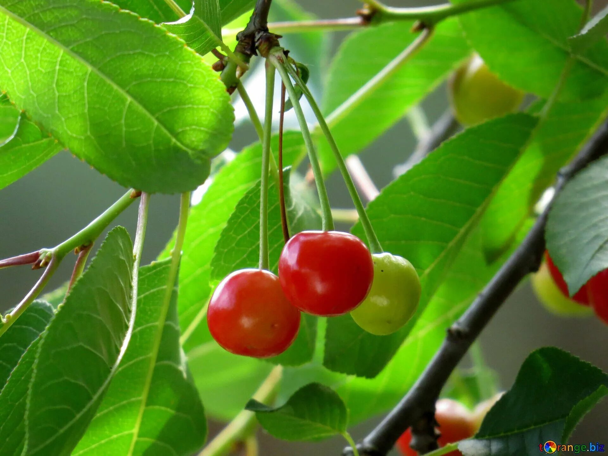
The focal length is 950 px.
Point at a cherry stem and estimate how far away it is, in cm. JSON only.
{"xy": [265, 173], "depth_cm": 19.3}
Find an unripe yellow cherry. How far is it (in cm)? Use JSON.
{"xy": [389, 295], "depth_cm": 19.0}
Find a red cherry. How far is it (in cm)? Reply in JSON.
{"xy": [326, 272], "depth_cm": 17.9}
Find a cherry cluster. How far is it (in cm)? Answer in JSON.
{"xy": [312, 291], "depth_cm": 18.0}
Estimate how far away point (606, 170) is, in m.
0.232
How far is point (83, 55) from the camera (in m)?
0.182
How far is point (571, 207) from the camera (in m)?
0.230
